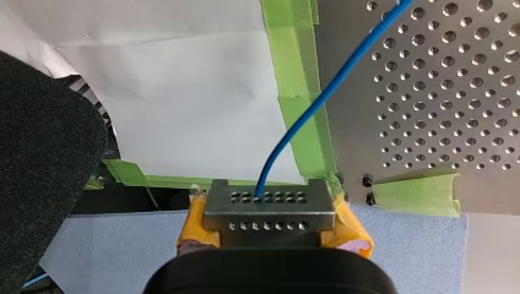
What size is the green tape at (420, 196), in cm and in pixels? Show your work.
Actual span ≈ 7.2 cm
Edge pixels: (377, 203), (451, 195)
Span in the image = √((451 − 377)² + (203 − 195)²) = 74 px
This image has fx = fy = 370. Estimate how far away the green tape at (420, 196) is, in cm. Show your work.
Distance = focal length × actual span / span in the image = 370 × 7.2 / 74 = 36.0 cm
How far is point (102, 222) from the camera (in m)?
0.52
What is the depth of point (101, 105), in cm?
48.1
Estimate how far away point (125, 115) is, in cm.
46.7
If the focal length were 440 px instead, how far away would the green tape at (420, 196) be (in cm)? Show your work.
Distance = focal length × actual span / span in the image = 440 × 7.2 / 74 = 42.8 cm
